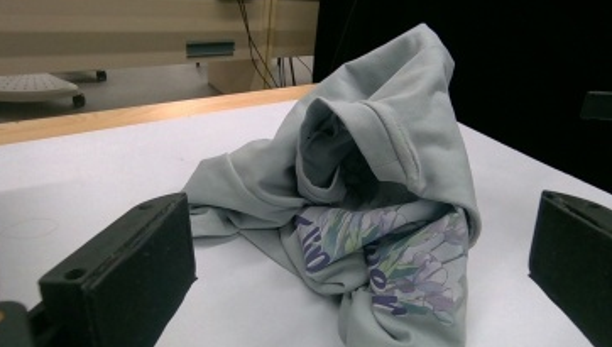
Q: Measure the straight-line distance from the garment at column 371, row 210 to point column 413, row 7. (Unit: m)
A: 1.061 m
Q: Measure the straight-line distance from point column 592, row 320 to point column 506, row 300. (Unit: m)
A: 0.258 m
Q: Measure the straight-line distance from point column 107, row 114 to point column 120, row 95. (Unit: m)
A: 1.438 m
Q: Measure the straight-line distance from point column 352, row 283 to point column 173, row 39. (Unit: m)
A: 1.391 m
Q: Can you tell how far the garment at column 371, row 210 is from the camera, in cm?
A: 24.6 cm
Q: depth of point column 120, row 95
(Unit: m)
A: 1.782 m
